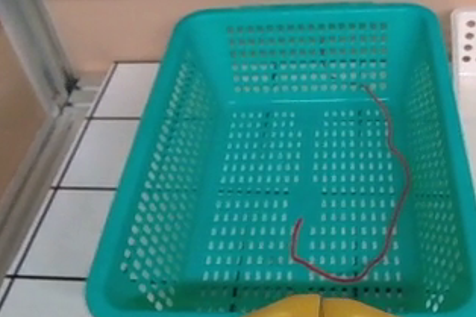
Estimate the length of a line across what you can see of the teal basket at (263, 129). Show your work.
True size ≈ 26.0 cm
Edges: (123, 175), (467, 166)
Size in pixels = √((467 − 123)² + (175 − 166)²) = 344 px
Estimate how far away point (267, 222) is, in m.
0.55
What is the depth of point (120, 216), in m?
0.43
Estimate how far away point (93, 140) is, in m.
0.64
